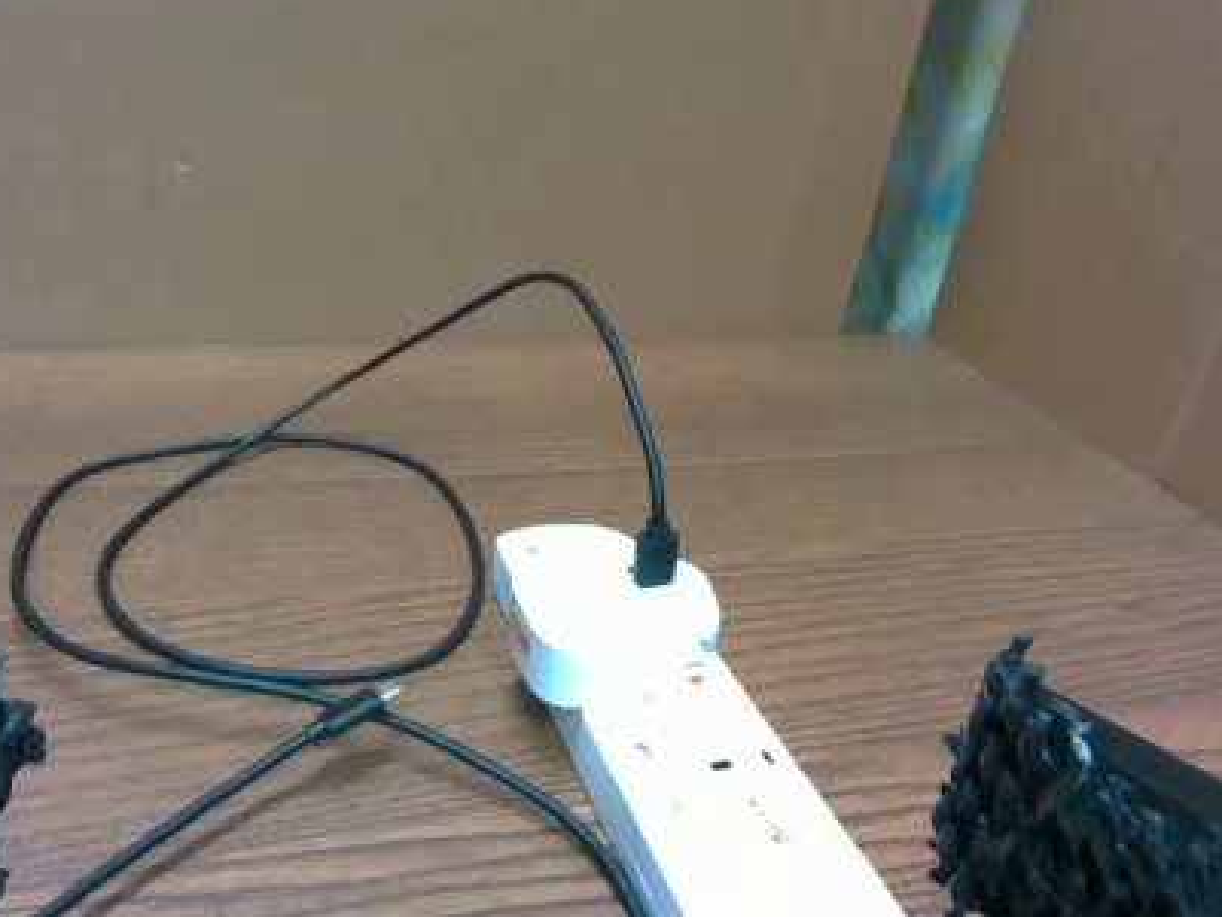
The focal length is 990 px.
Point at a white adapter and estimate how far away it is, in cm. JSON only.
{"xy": [729, 839], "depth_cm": 28.0}
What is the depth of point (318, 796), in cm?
31.2
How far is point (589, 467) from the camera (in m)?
0.513
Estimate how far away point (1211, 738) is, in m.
0.371
